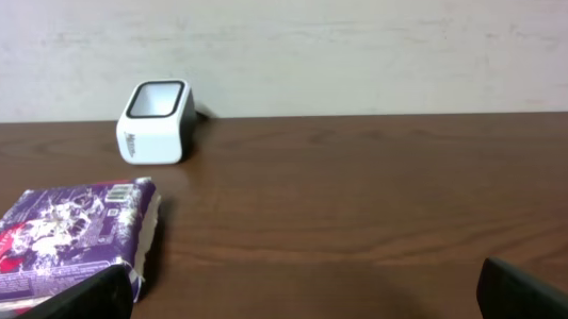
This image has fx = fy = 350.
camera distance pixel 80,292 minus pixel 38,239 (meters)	-0.20
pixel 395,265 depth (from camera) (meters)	0.30
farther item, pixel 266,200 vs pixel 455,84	pixel 455,84
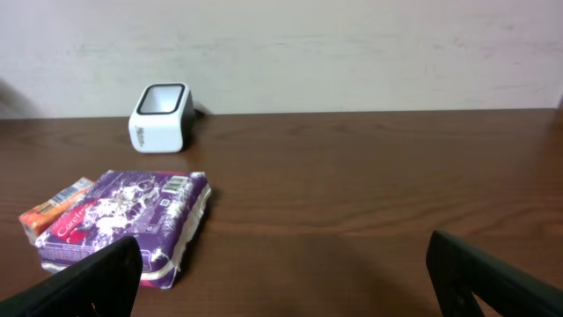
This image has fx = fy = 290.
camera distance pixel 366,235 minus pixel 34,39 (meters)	-0.23
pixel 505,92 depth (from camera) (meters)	0.56
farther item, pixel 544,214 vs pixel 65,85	pixel 65,85
